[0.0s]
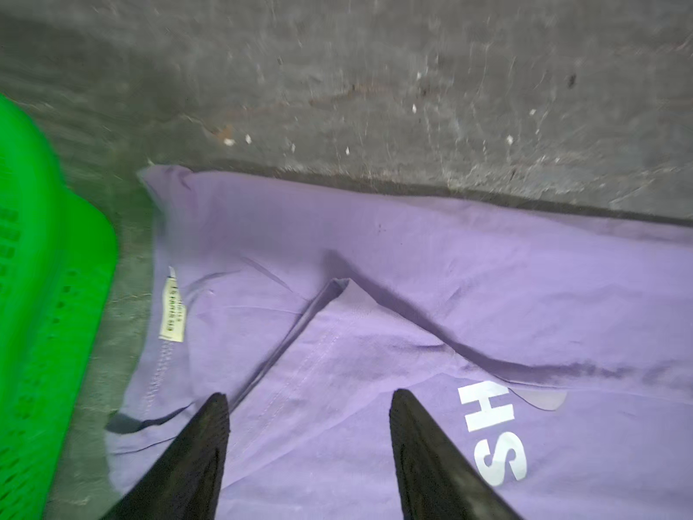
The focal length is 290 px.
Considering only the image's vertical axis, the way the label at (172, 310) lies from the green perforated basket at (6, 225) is down.
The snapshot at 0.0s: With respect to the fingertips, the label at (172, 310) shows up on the left side of the frame.
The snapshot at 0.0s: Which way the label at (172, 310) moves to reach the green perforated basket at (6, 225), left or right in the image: left.
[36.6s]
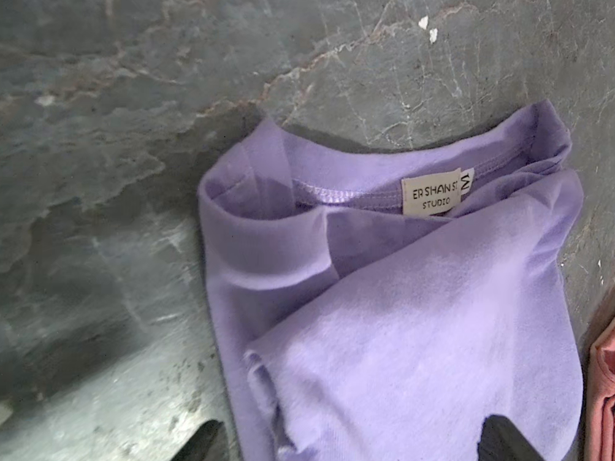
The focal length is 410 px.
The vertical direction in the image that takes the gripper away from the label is down.
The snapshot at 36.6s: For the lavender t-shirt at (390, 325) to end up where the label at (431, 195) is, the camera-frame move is 0.021 meters right, 0.040 meters up and 0.045 meters forward.
